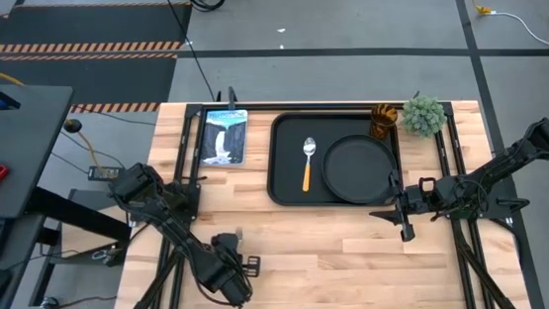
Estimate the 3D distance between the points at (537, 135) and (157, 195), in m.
0.874
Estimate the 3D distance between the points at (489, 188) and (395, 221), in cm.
30.5
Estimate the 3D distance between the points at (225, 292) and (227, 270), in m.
0.053
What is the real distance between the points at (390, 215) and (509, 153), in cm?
31.8
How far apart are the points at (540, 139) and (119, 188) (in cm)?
95.1
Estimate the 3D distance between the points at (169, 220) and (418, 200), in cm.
55.3
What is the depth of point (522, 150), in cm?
72.3
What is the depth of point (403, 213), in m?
0.804
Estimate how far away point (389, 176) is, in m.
0.878
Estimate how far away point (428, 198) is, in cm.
80.2
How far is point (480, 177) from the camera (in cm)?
78.8
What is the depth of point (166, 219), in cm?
64.7
